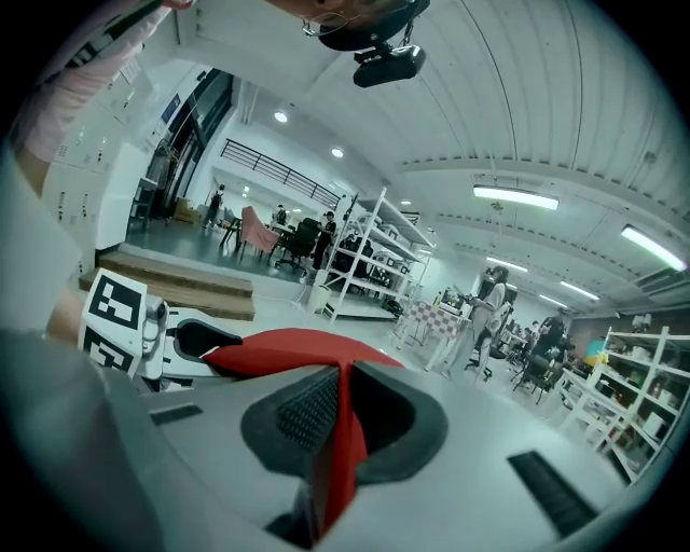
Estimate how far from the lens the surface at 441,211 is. roughly 3.525 m
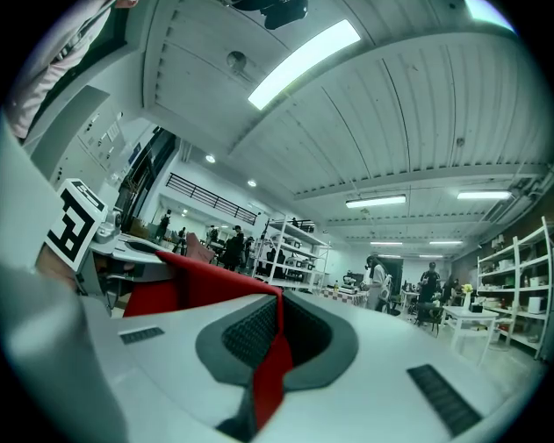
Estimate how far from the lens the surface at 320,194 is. roughly 2.996 m
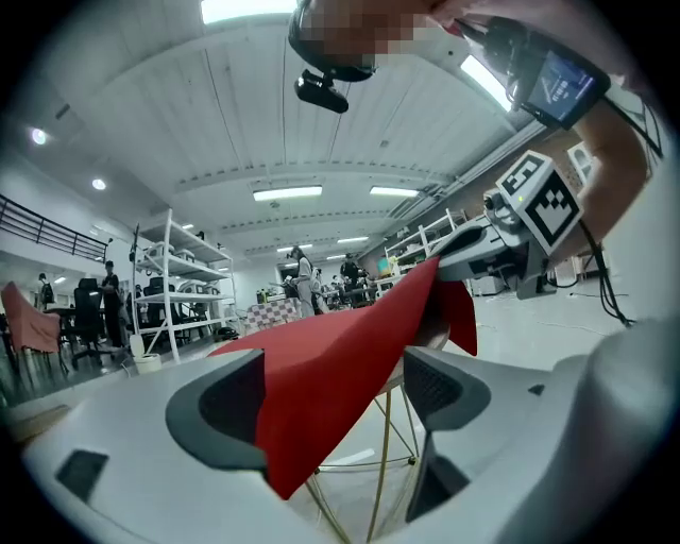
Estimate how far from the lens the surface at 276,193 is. roughly 2.542 m
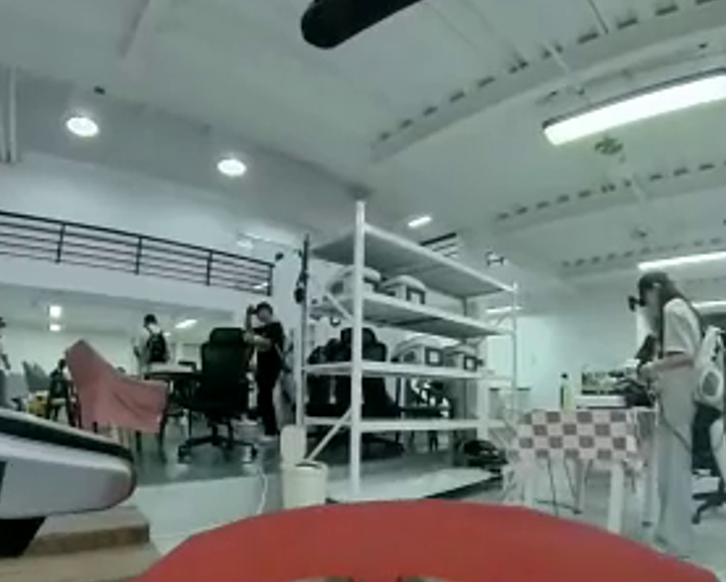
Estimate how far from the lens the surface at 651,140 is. roughly 2.935 m
